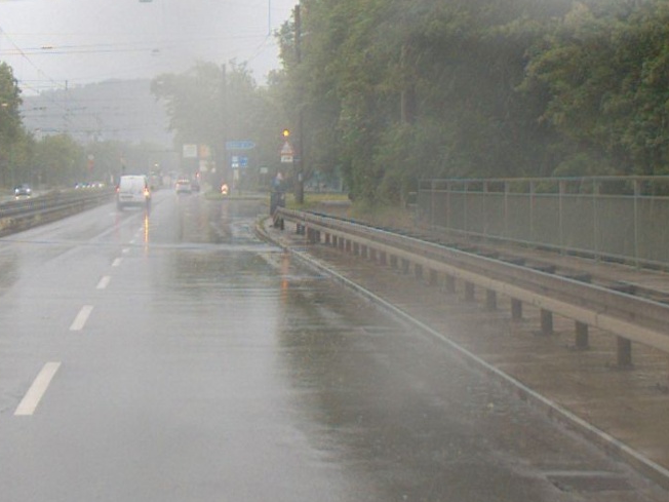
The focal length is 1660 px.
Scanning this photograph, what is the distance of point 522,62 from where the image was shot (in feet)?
143

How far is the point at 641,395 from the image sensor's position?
1123cm

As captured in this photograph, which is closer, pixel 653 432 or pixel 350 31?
pixel 653 432

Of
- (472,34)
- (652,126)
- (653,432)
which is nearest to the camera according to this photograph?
(653,432)

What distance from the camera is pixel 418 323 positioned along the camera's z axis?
57.7ft

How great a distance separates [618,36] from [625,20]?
12.3 feet

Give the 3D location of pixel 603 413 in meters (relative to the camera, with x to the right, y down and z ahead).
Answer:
(1.68, 0.97, 10.61)

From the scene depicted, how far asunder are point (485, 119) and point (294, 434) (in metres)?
41.0

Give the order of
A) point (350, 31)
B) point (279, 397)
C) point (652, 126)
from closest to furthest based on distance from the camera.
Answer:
point (279, 397)
point (652, 126)
point (350, 31)

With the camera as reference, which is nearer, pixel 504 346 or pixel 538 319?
pixel 504 346

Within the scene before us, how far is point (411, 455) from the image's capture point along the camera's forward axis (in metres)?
9.41

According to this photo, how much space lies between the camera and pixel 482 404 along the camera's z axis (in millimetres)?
11528

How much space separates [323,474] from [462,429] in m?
1.79

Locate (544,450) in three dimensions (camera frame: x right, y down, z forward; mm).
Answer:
(1184, 1072, 9567)

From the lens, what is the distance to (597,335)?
576 inches

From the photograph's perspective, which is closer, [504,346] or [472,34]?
[504,346]

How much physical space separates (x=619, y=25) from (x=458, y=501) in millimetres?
29927

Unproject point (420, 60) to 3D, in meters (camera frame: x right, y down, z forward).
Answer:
(2.77, -5.90, 53.93)

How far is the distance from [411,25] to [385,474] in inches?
1635

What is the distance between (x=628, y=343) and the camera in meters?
13.0

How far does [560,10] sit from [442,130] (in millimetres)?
9448

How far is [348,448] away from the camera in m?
9.58

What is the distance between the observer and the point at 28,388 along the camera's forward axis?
463 inches
